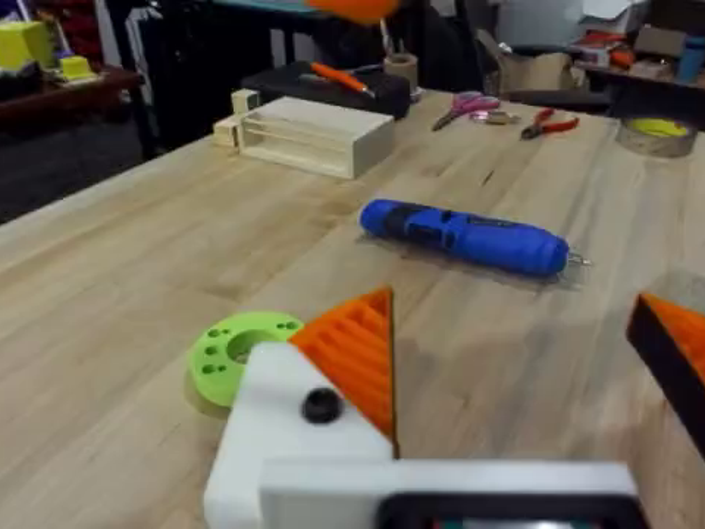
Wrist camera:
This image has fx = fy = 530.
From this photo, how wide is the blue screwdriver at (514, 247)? That'd be about 43 millimeters.
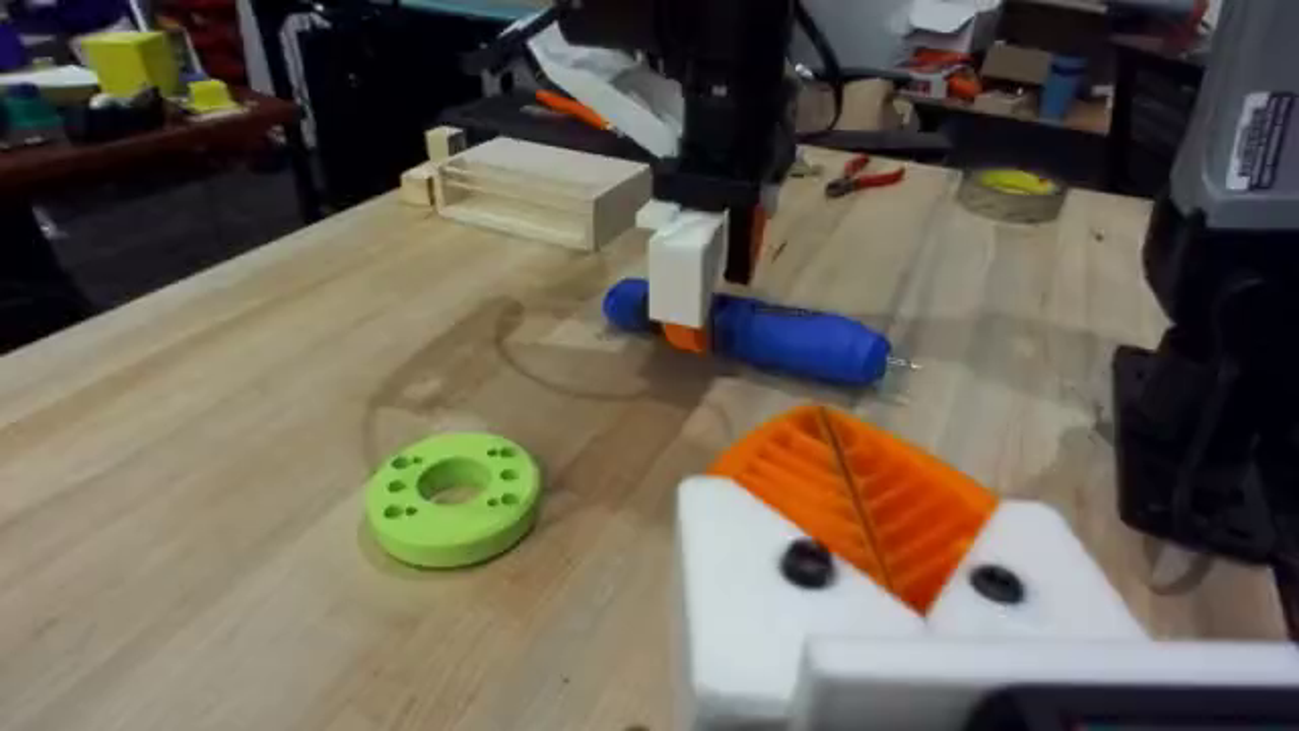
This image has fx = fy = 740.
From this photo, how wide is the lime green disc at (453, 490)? That'd be about 87 millimeters.
